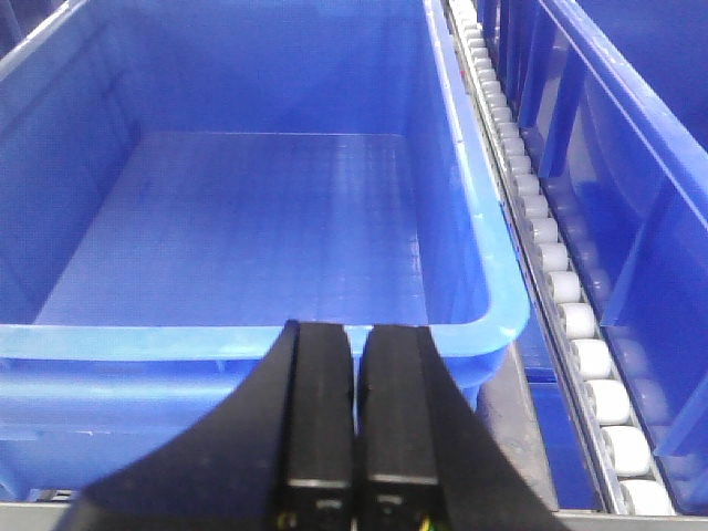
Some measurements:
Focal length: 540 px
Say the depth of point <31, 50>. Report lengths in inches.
Point <31, 50> sits about 16.4 inches away.
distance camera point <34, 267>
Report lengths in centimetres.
Approximately 41.3 centimetres.
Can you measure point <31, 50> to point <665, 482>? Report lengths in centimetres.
Somewhere around 52.4 centimetres.
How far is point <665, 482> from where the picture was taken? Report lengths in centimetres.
Somewhere near 32.4 centimetres.
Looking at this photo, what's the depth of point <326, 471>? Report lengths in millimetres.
It's roughly 79 millimetres from the lens.
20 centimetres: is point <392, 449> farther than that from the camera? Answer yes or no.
no
